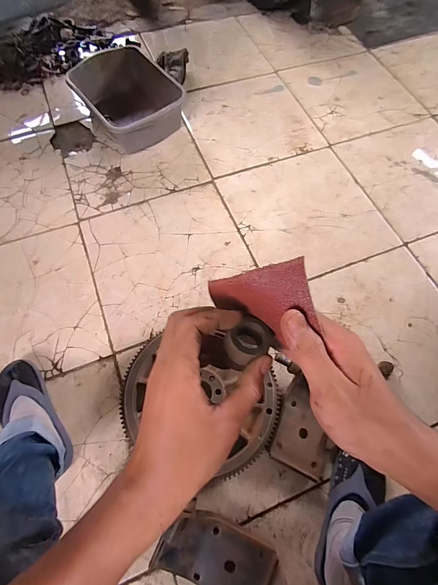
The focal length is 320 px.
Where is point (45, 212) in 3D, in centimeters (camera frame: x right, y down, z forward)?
(-49.5, -22.7, 91.8)

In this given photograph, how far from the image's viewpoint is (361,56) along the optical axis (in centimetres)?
123.5

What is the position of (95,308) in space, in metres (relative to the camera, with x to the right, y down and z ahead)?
(-0.300, 0.040, 0.786)

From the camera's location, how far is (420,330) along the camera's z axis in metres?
0.778

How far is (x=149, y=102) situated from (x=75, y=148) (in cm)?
29.6

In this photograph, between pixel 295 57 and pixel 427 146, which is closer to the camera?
pixel 427 146

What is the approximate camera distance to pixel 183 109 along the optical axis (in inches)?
42.18

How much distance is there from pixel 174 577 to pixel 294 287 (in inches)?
24.73

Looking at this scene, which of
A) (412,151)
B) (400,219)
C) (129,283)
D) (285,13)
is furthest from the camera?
(285,13)

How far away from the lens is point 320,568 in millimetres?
554

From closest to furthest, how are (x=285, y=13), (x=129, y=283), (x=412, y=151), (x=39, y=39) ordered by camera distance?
(x=129, y=283) < (x=412, y=151) < (x=39, y=39) < (x=285, y=13)

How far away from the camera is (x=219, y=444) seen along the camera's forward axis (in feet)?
0.682

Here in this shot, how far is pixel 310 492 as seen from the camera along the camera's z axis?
625 mm

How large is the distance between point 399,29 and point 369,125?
639 millimetres

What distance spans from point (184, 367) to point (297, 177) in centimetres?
89.6

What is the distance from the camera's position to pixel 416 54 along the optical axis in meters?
1.240

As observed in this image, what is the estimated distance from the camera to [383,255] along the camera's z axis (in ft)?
2.797

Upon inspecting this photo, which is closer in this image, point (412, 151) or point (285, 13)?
point (412, 151)

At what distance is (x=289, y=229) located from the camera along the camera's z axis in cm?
88.5

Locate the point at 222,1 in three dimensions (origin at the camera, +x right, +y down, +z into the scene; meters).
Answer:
(0.016, -1.232, 1.364)

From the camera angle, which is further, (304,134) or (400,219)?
(304,134)

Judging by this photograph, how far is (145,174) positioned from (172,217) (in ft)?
0.603

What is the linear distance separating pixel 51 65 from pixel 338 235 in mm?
1152
